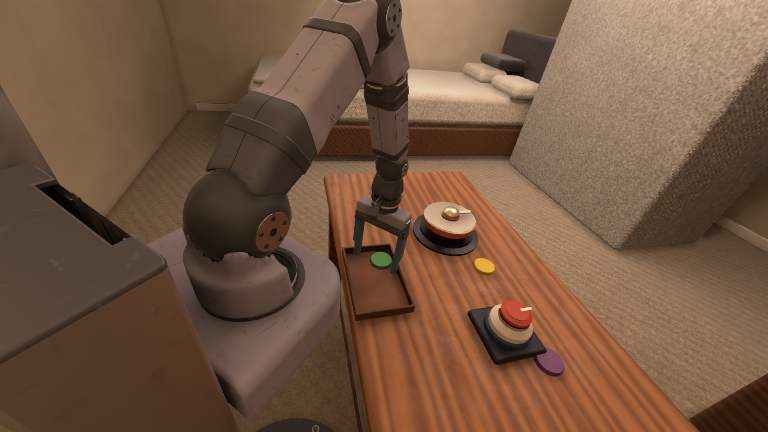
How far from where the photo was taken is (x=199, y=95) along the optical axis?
11.379ft

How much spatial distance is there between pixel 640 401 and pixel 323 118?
799 mm

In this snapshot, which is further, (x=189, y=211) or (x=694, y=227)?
(x=694, y=227)

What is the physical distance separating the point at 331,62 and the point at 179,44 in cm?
386.9

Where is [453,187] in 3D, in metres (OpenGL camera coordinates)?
(0.282, 0.116, -1.222)

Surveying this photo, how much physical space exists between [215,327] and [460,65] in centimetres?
440.3

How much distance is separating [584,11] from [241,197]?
309.2 cm

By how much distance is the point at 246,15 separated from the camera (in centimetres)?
314.2

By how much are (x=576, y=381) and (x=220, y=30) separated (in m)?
4.021

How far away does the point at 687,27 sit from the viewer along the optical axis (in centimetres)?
174.1

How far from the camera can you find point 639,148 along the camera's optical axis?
6.638 feet

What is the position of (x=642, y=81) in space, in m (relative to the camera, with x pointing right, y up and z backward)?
(1.701, 0.885, -1.982)

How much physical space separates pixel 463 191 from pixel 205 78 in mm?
3499

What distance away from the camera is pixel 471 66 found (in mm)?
3514

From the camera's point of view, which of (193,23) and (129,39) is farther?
(193,23)

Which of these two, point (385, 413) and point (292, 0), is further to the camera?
point (292, 0)

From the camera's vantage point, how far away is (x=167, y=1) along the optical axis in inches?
115.36

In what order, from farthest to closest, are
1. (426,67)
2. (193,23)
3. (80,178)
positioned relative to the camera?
(426,67) > (193,23) > (80,178)

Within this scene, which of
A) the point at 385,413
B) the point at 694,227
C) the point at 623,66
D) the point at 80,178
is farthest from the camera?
the point at 694,227

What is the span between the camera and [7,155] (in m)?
0.253

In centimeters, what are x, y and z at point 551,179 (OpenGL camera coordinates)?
(152.6, 33.3, -274.4)

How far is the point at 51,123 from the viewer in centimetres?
154.6

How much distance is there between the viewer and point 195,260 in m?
0.329
